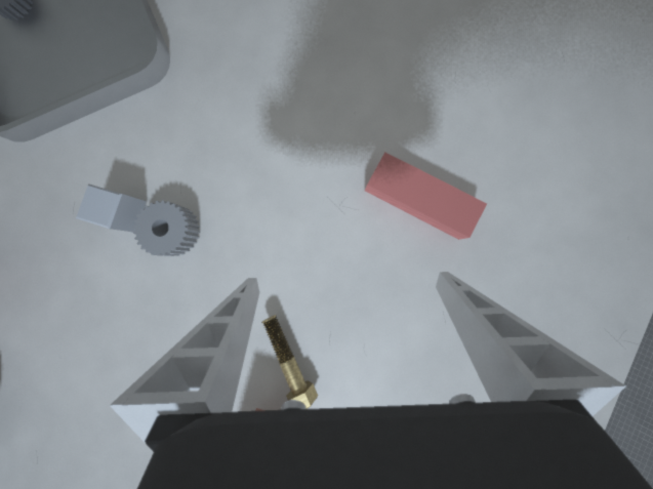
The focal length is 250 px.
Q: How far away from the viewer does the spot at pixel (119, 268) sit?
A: Around 7.9 inches
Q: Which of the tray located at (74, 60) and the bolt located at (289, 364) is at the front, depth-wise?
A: The bolt
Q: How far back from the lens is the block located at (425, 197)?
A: Around 7.2 inches
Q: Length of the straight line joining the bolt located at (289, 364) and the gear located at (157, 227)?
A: Around 5.6 inches
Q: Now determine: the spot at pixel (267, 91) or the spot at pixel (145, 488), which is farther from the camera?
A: The spot at pixel (267, 91)
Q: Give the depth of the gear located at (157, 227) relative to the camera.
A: Around 7.5 inches
